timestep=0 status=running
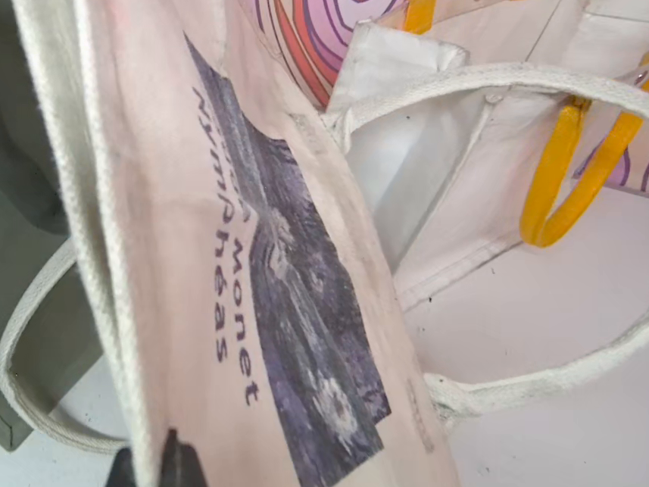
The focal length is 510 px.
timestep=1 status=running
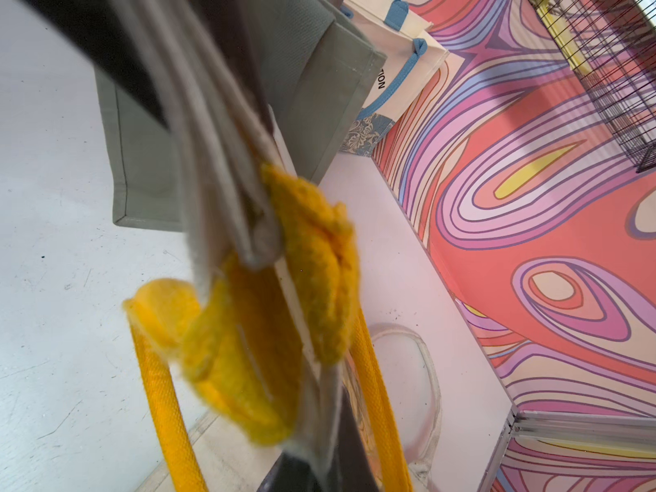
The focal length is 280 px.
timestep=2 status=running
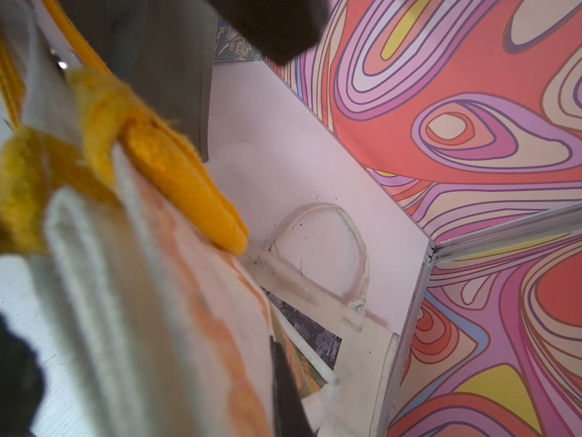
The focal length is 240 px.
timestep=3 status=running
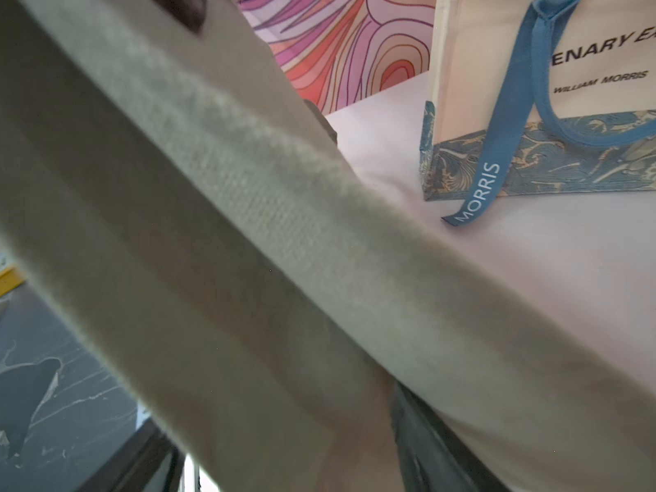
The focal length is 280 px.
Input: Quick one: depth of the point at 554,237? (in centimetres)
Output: Approximately 40.7 cm.
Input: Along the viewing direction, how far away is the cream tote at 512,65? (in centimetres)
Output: It's 32.6 cm away.
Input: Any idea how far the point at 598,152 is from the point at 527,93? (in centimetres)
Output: That's roughly 14.3 cm.
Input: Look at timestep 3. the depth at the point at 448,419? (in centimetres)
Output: Around 8.7 cm.
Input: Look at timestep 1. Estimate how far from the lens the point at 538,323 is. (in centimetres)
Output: Its depth is about 57.4 cm.
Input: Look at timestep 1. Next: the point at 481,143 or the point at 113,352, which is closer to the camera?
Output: I'd say the point at 113,352.
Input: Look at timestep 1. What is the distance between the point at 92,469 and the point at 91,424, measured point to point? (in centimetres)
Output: Straight line: 3.7 cm.
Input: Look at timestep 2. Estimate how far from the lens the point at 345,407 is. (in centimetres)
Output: Estimated at 40.9 cm.
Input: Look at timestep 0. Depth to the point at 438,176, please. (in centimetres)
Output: The point at 438,176 sits about 43.7 cm away.
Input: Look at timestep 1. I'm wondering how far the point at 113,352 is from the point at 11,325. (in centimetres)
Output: Best guess: 9.2 cm.
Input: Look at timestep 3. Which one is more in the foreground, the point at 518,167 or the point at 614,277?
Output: The point at 614,277, it seems.
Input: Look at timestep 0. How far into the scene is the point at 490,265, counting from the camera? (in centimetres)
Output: 61.8 cm or so.
